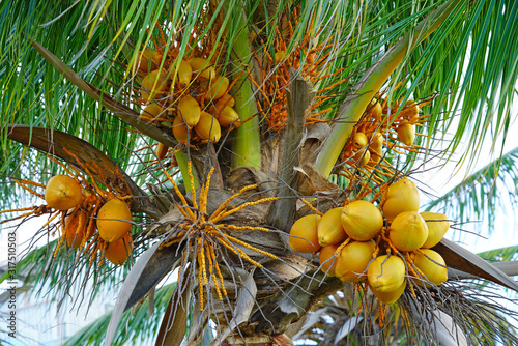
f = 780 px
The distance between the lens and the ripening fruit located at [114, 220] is 3.59 m.
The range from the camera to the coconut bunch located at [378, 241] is 3.33 m.
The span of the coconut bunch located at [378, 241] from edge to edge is 0.62 m.
